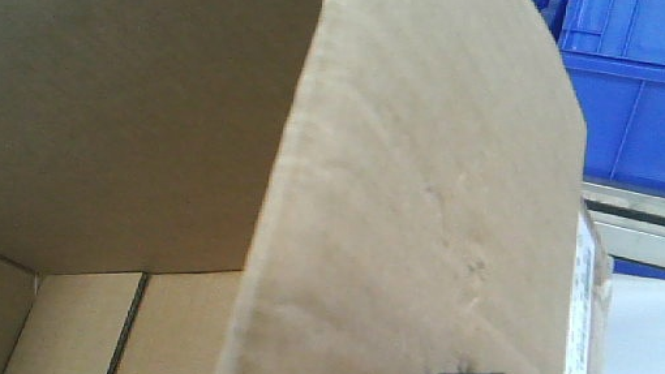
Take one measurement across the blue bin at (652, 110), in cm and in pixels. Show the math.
Actual size ≈ 15.0 cm
Opposite edges: (640, 189), (660, 67)
Size in pixels = √((660 - 640)² + (189 - 67)²) = 124 px
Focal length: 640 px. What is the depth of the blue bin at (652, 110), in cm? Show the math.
Distance = focal length × actual size / size in pixels = 640 × 15.0 / 124 = 77.4 cm
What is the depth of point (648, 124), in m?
0.779
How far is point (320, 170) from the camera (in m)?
0.088
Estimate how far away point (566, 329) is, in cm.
20.5
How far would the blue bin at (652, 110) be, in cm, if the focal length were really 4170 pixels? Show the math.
Distance = focal length × actual size / size in pixels = 4170 × 15.0 / 124 = 504.4 cm
